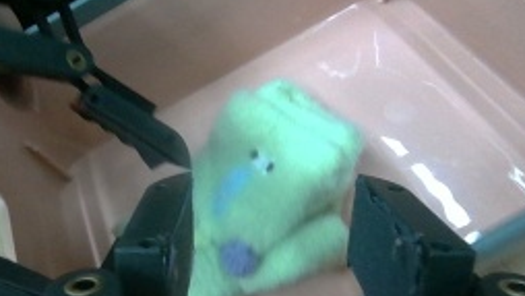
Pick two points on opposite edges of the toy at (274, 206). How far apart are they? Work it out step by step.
True span ≈ 9.6 cm
Opposite edges: (272, 289), (279, 80)
Span in pixels = √((279 - 272)² + (289 - 80)²) = 209 px
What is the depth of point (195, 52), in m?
0.26
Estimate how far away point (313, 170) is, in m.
0.18
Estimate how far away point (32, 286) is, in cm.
14.6
